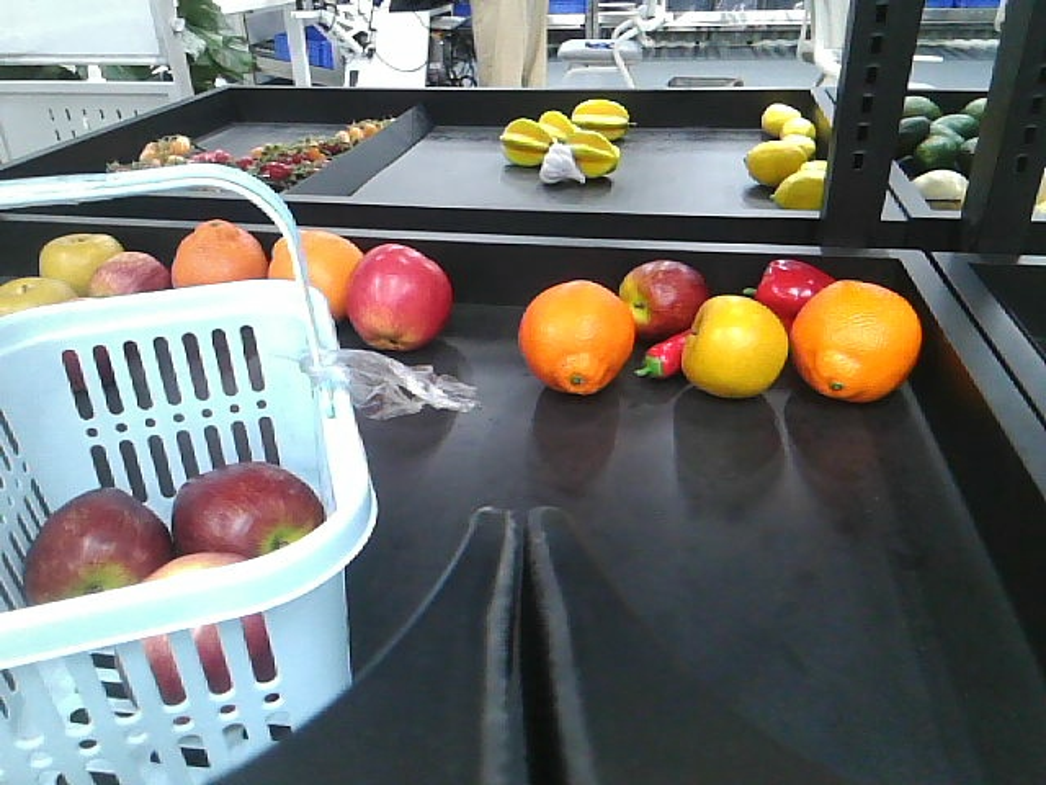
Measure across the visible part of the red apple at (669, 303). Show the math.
True span ≈ 6.8 cm
Edge pixels: (650, 262), (681, 329)
Span in the image = sqrt((681 - 650)^2 + (329 - 262)^2) = 74 px
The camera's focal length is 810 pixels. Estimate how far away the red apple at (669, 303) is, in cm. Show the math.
Depth = focal length * true span / span in the image = 810 * 6.8 / 74 = 74.4 cm
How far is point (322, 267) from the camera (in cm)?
76.0
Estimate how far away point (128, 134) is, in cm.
135.8
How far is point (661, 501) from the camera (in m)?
0.55
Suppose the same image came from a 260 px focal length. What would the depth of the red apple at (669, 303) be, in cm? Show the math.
Depth = focal length * true span / span in the image = 260 * 6.8 / 74 = 23.9 cm
